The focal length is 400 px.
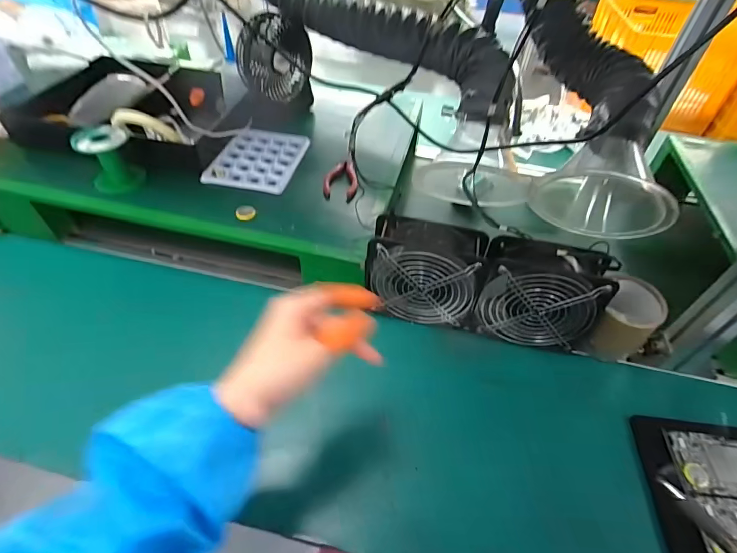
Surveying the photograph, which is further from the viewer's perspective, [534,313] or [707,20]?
[707,20]

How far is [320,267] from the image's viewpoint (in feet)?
1.77

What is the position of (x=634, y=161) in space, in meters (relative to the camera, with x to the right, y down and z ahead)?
(0.328, -0.141, 0.473)

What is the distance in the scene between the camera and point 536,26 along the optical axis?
574 mm

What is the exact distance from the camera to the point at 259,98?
714 mm

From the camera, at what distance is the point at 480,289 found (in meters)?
0.49

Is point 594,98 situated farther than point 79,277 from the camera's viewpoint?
No

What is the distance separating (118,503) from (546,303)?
1.494 feet

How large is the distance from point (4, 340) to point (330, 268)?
1.909ft

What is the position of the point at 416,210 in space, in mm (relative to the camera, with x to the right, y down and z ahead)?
(100, -134, 795)

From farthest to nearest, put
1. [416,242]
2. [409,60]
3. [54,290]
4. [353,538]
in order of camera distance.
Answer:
[54,290] > [409,60] > [416,242] > [353,538]

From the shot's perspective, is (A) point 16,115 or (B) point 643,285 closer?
(B) point 643,285

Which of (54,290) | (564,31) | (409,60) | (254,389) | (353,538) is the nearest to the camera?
(254,389)

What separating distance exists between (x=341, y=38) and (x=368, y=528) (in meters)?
0.71

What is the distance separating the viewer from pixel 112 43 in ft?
3.15

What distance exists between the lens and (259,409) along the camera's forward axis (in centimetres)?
29.4

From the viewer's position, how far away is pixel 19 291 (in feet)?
2.33

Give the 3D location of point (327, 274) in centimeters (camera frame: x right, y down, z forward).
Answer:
(-5.3, -0.2, 53.9)

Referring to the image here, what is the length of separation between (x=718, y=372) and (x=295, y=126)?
772mm

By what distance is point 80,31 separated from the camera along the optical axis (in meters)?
0.91

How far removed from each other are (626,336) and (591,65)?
373 millimetres

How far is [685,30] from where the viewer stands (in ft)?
1.97

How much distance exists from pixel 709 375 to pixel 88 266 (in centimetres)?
102.1
